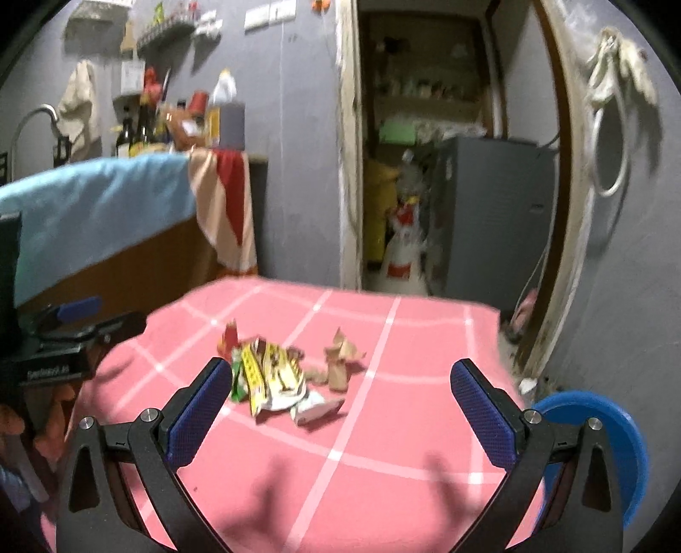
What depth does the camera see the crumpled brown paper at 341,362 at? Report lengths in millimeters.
approximately 242 millimeters
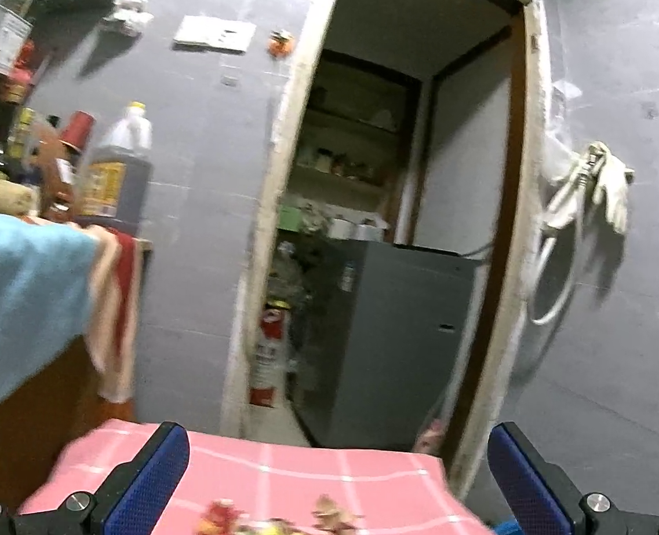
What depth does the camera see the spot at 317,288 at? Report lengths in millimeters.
approximately 1588 millimeters
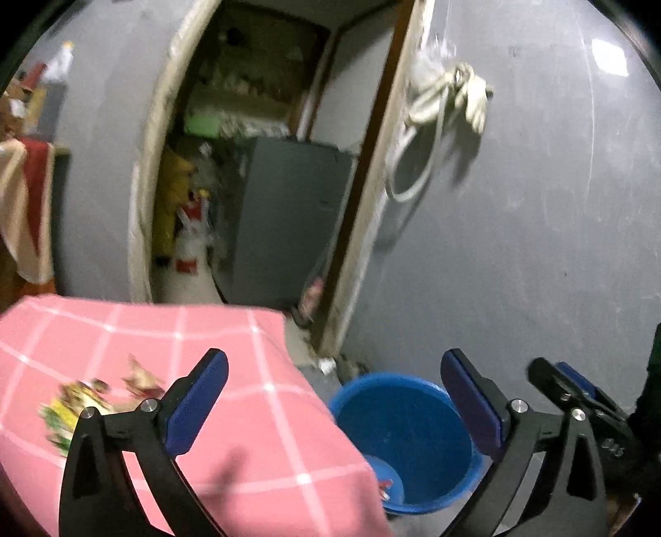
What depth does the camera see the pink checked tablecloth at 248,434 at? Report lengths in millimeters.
approximately 187 millimeters
